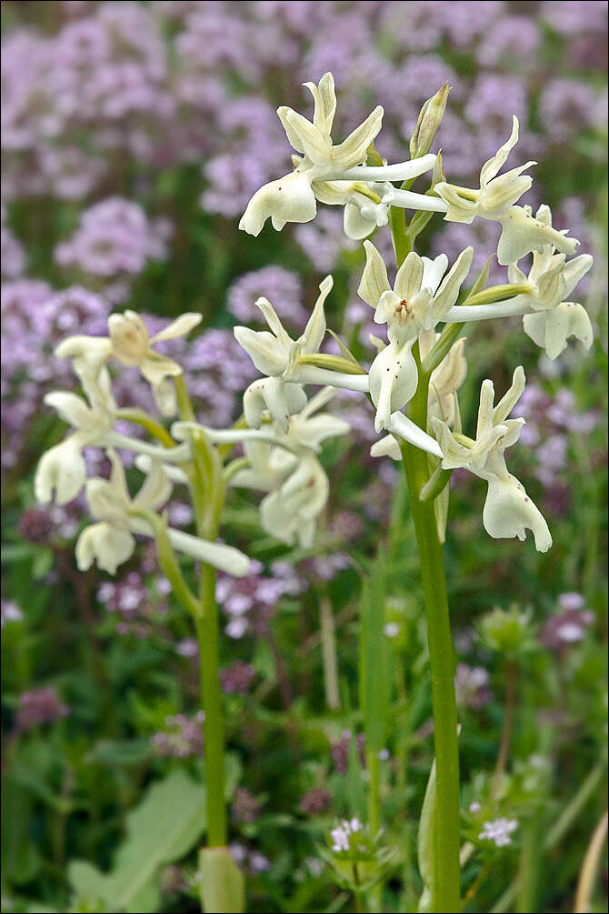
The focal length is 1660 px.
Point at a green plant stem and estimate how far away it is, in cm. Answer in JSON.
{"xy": [208, 620], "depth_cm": 28.7}
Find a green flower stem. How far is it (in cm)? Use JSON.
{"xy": [440, 655], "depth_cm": 24.8}
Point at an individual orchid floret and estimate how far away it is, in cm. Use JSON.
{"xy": [327, 170], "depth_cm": 22.9}
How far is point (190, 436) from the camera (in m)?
0.282
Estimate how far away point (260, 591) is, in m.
0.336
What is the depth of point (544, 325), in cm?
24.6
